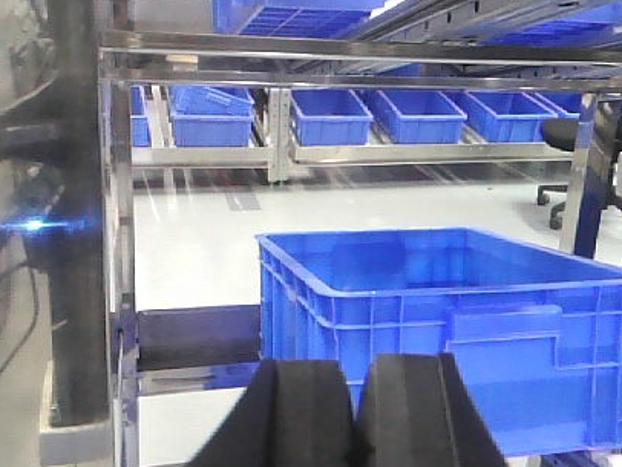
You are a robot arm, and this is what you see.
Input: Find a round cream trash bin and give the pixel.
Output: not in the image
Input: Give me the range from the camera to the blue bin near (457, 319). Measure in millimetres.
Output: 645
